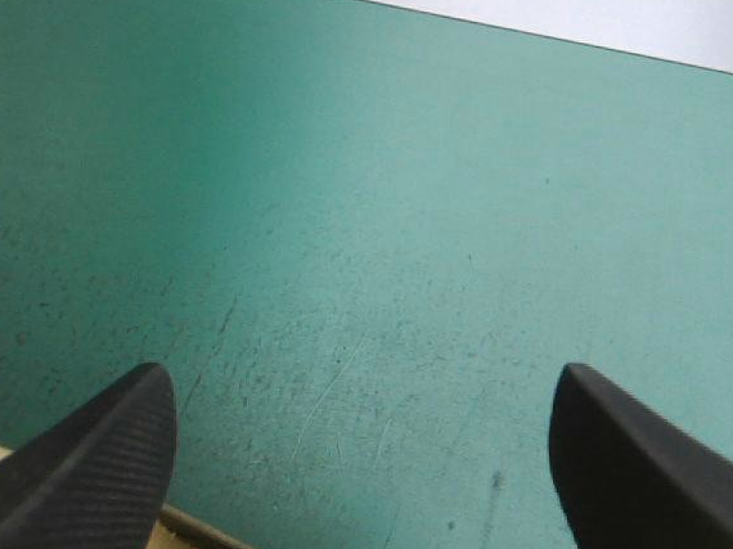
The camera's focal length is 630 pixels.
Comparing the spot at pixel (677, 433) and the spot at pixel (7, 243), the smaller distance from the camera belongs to the spot at pixel (677, 433).
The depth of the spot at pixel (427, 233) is 455 mm.
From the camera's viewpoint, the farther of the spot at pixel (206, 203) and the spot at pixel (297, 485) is the spot at pixel (206, 203).
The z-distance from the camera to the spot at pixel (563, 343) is 428 mm.
